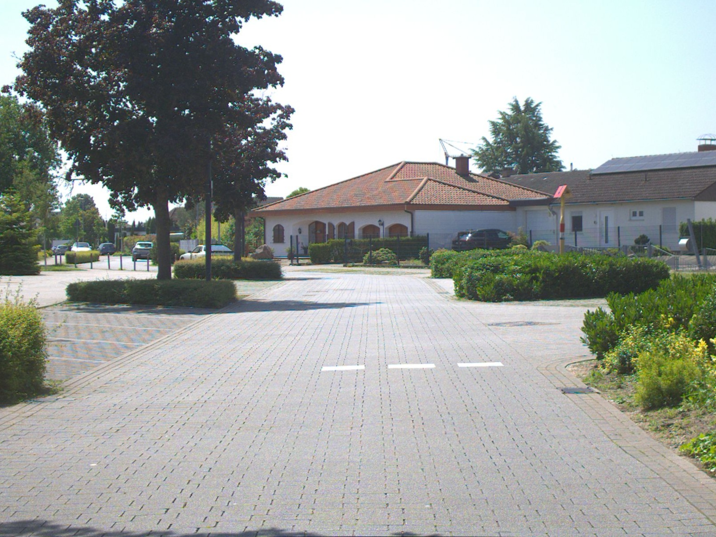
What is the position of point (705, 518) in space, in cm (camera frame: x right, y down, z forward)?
(186, 133, 818)

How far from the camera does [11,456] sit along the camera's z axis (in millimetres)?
10993

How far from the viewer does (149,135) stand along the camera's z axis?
3465 cm

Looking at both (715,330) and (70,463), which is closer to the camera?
(70,463)

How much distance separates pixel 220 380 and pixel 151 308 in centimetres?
1624

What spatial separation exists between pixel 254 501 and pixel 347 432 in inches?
125

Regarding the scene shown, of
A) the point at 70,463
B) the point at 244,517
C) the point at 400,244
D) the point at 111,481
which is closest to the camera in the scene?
the point at 244,517

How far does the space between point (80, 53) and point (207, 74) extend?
429 cm

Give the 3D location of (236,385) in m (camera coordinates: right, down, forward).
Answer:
(-1.24, 1.18, 15.59)

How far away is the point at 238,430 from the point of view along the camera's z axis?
12.1 m

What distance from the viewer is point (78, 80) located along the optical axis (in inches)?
1371

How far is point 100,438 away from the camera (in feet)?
39.0

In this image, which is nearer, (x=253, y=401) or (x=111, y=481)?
(x=111, y=481)

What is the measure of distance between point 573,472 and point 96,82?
89.1 feet

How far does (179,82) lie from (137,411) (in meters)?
22.7

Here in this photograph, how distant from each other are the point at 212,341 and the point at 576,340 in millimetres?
5391

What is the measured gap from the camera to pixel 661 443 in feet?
36.6

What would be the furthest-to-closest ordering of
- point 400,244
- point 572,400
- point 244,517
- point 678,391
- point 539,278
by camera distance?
point 400,244 → point 539,278 → point 572,400 → point 678,391 → point 244,517

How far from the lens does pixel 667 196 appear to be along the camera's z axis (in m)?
78.7

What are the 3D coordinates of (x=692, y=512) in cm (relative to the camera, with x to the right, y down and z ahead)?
(183, 132, 836)

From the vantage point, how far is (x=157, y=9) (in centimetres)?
3442

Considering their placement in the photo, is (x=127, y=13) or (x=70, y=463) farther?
(x=127, y=13)

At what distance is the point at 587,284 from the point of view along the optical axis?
34.4 meters
